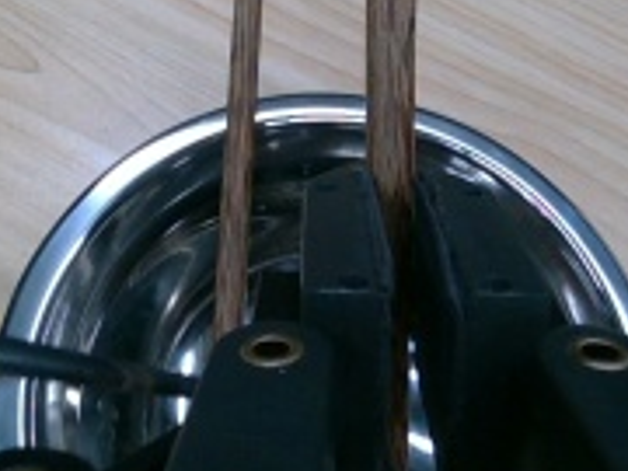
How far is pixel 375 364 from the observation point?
3.10 inches

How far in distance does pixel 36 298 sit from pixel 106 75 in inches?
4.15

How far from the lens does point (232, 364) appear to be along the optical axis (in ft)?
0.236

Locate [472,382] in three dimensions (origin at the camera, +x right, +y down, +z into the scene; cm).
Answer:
(1.6, 1.5, 7.8)

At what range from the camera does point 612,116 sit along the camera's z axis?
249 millimetres

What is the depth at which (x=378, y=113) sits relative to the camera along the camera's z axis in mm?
103

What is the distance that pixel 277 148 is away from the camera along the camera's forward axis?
182 millimetres

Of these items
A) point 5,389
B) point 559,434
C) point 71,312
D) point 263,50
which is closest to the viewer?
point 559,434

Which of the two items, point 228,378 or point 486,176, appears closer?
point 228,378

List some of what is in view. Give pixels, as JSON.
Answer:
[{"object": "clamped stick", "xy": [392, 1]}]

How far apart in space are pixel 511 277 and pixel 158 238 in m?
0.115

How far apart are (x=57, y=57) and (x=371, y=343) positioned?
198 millimetres

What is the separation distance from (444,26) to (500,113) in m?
0.038

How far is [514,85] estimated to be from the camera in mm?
252

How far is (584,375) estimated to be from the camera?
69 mm

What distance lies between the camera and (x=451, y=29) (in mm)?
259

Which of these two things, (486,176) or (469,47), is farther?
(469,47)

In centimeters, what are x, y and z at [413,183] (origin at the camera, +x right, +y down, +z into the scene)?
(1.4, -0.7, 10.6)
